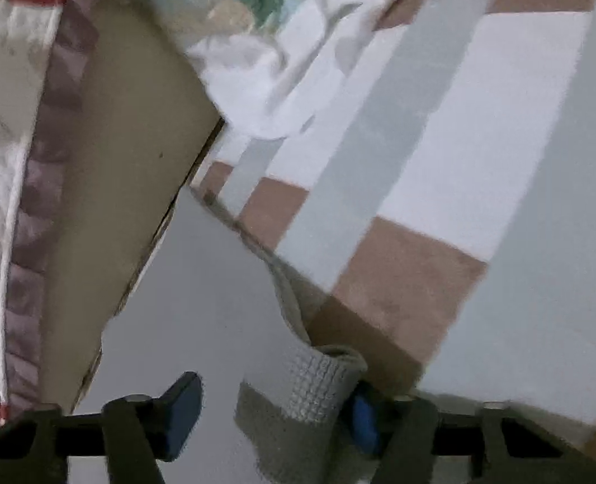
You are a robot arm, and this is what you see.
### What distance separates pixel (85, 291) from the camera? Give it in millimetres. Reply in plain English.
The depth of pixel (85, 291) is 430 mm.

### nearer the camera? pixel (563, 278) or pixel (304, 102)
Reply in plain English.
Comparing pixel (563, 278) and pixel (304, 102), the smaller distance from the camera belongs to pixel (563, 278).

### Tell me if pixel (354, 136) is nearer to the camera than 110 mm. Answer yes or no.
No.

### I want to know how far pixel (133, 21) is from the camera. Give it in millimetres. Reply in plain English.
From where the picture was taken, pixel (133, 21) is about 372 mm away.

